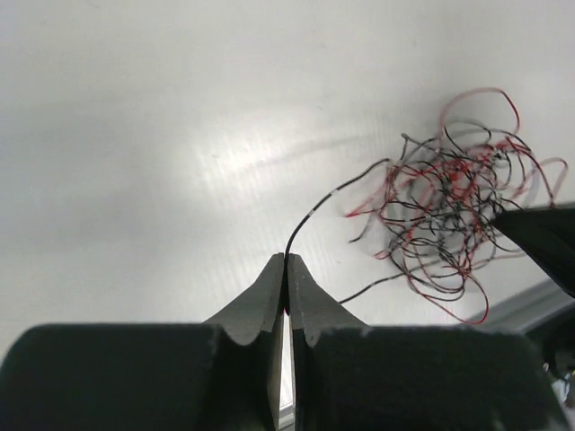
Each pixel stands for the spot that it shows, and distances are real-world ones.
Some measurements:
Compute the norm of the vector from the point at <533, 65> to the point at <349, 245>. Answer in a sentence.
Measured in 3D, the distance from the point at <533, 65> to the point at <349, 245> is 25 centimeters.
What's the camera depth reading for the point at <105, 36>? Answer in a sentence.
The distance between the lens and the point at <105, 36> is 22 centimeters.
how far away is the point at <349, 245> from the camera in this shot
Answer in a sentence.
The point at <349, 245> lies at roughly 29 centimeters from the camera.
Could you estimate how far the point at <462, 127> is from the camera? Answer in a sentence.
The point at <462, 127> lies at roughly 30 centimeters from the camera.
